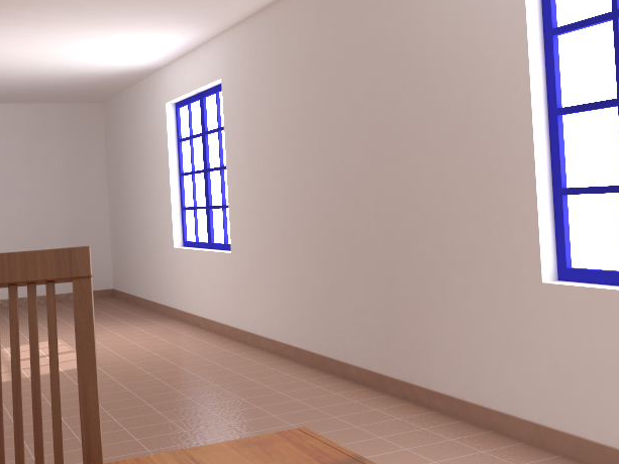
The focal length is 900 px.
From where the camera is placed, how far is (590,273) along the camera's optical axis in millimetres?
3599

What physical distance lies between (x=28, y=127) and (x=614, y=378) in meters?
9.32

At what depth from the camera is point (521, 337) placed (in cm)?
391

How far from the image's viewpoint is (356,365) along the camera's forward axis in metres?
5.41

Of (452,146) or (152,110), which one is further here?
(152,110)

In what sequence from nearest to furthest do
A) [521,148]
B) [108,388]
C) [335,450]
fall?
[335,450], [521,148], [108,388]

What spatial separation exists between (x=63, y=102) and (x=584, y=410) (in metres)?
9.13

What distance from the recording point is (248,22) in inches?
263

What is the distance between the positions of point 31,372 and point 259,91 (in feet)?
17.0

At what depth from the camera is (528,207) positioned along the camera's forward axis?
3.79 m

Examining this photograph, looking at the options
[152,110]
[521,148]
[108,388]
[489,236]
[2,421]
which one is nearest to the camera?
[2,421]

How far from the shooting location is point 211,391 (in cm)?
543

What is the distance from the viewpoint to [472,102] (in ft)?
13.5

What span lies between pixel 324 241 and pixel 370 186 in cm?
74

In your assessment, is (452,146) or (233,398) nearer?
(452,146)

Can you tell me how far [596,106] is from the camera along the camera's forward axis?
3488mm

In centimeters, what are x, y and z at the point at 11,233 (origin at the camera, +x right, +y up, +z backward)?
(-365, -1, -1120)

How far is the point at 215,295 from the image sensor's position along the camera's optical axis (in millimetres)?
7831

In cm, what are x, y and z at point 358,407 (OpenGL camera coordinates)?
(26, -93, -479)

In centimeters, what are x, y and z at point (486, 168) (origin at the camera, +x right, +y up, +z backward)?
(81, 29, -405)

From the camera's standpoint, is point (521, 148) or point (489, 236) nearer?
point (521, 148)

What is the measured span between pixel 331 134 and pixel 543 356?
2238 millimetres

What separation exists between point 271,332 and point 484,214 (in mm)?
2920
